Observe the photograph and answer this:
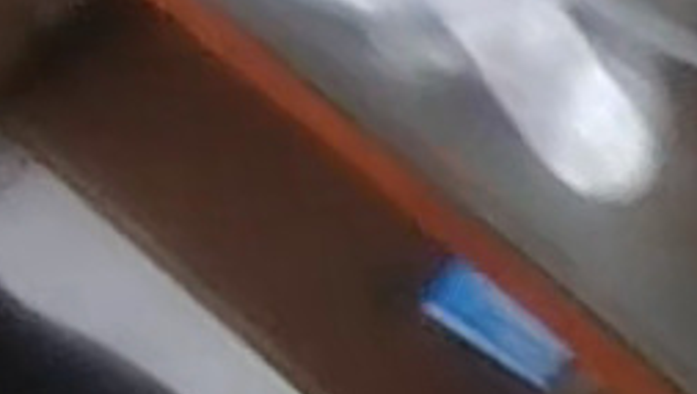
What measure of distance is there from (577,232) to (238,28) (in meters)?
0.16

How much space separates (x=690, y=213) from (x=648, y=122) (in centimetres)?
3.8

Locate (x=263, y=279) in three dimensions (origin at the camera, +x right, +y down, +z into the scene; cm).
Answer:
(-7.1, 6.9, 146.3)

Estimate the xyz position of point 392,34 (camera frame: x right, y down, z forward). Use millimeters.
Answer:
(17, -64, 682)

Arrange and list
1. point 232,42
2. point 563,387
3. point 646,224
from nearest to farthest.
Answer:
point 646,224 → point 232,42 → point 563,387

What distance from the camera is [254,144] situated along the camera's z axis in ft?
4.81

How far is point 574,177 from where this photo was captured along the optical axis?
649mm

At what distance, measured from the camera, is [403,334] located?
140.2 cm

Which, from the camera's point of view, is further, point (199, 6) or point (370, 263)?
point (370, 263)

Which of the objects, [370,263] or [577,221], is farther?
[370,263]

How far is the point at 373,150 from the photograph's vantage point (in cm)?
68.2

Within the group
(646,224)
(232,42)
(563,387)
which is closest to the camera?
(646,224)

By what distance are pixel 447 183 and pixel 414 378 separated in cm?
75.6

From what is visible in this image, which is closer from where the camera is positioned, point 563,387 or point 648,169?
point 648,169

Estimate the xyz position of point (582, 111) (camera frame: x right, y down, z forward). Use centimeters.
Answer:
(8.9, -3.2, 65.1)

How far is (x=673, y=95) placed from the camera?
0.65 meters

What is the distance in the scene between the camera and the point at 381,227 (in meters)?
1.42

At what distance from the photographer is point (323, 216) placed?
4.733ft

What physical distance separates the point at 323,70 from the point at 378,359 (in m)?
0.75

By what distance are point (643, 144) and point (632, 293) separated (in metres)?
0.06

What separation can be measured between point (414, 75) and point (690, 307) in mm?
142

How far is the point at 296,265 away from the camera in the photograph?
1451 mm

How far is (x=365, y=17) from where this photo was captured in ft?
2.25
